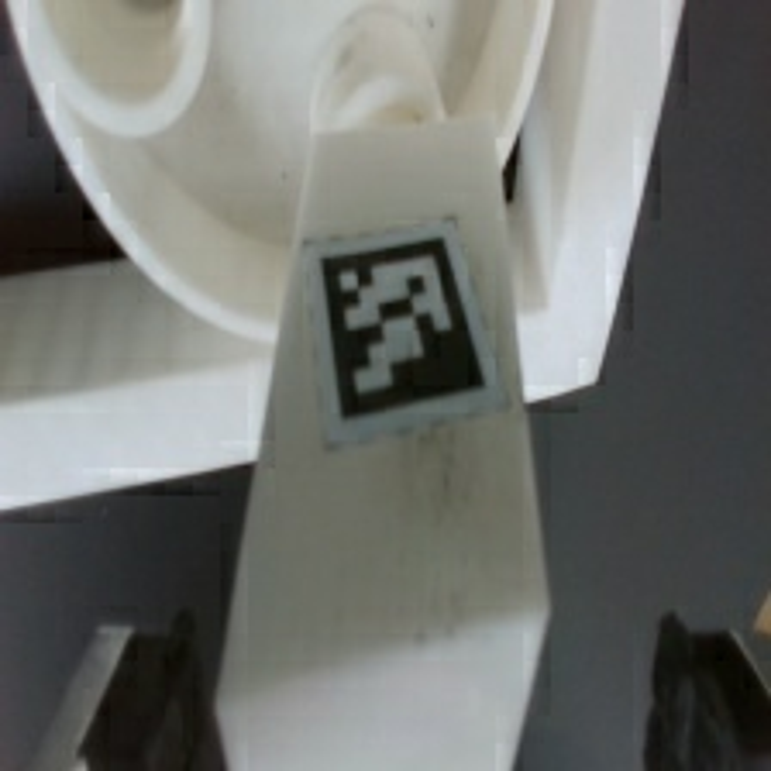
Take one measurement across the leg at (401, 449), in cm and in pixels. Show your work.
True size ~ 3.3 cm
Opposite edges: (268, 427), (533, 471)
Size in pixels = sqrt((533 - 268)**2 + (471 - 427)**2) = 269 px
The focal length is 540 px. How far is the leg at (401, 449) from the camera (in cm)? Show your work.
Distance = focal length * true size / size in pixels = 540 * 3.3 / 269 = 6.6 cm
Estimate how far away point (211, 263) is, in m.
0.130
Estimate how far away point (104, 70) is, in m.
0.105
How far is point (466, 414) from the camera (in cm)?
7.1
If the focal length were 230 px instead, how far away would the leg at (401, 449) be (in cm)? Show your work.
Distance = focal length * true size / size in pixels = 230 * 3.3 / 269 = 2.8 cm
